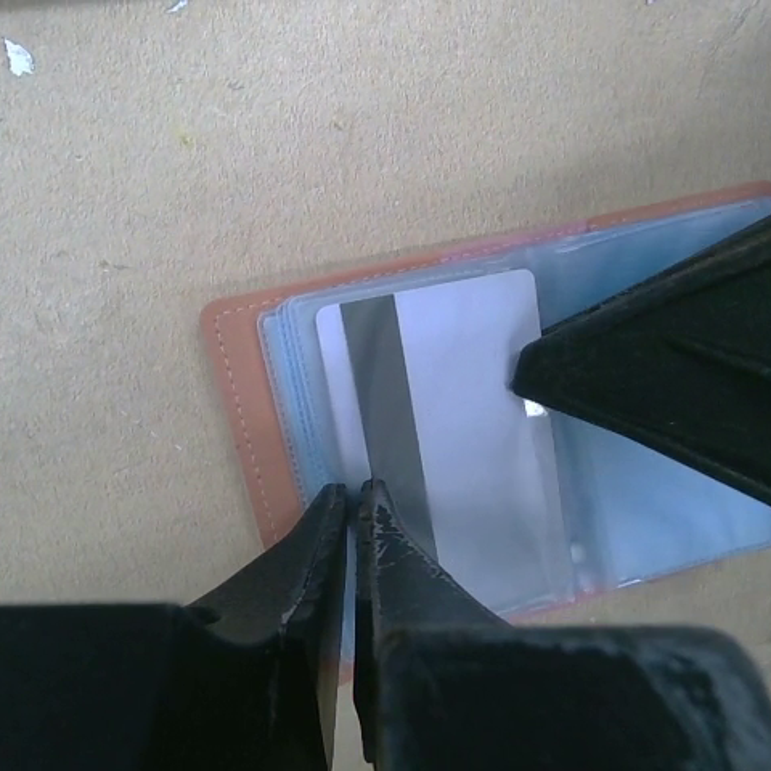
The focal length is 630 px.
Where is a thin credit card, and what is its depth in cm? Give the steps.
Position in the image: (432, 421)
Opposite edges: (342, 470), (551, 433)
Apparent size = sqrt((551 - 342)**2 + (470 - 433)**2) = 212 px
Physical size ~ 5.4 cm
Distance = focal length * physical size / apparent size = 630 * 5.4 / 212 = 16.0 cm
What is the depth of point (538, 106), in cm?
15.8
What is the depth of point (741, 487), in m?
0.125
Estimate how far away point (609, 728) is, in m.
0.029
